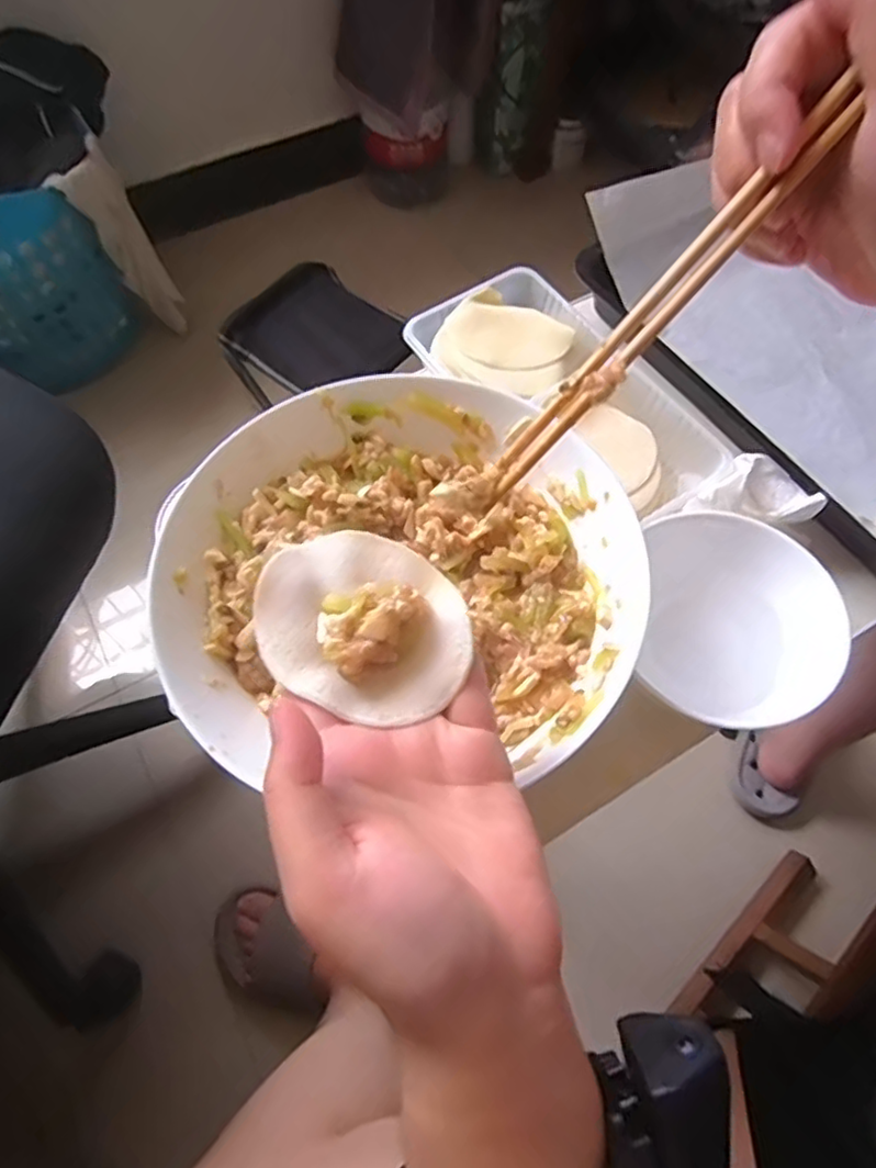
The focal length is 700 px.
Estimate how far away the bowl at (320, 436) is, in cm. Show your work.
Endpoints: (145, 581), (649, 581)
True span ≈ 24.7 cm
Apparent span = 649 − 145 = 504 px
Distance from the camera = focal length × true span / apparent span = 700 × 24.7 / 504 = 34.3 cm
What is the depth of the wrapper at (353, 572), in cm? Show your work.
Endpoints: (253, 629), (472, 629)
True span ≈ 7.8 cm
Apparent span = 472 − 253 = 219 px
Distance from the camera = focal length × true span / apparent span = 700 × 7.8 / 219 = 24.9 cm
